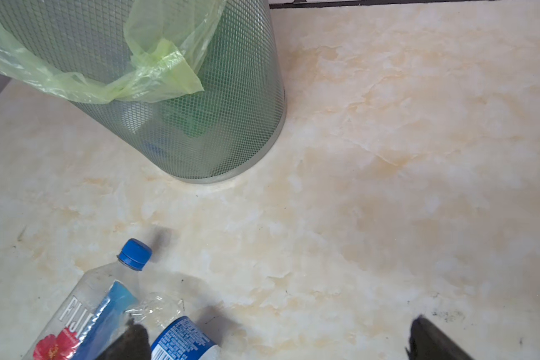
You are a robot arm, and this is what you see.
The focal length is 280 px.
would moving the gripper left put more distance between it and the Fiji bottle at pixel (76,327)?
Nope
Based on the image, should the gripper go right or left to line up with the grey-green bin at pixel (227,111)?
Left
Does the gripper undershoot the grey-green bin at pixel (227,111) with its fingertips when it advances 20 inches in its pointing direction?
Nope
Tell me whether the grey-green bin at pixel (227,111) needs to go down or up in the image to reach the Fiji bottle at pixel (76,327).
Down
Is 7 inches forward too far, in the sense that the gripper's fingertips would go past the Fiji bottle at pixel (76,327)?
Yep
